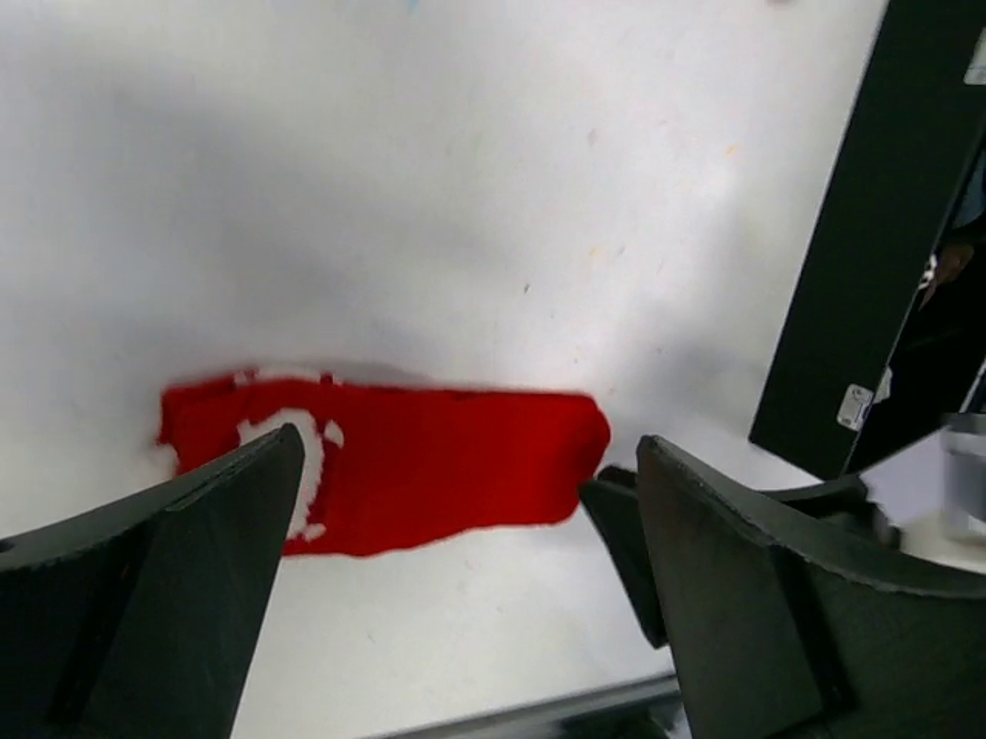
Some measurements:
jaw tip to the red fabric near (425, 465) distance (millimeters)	149
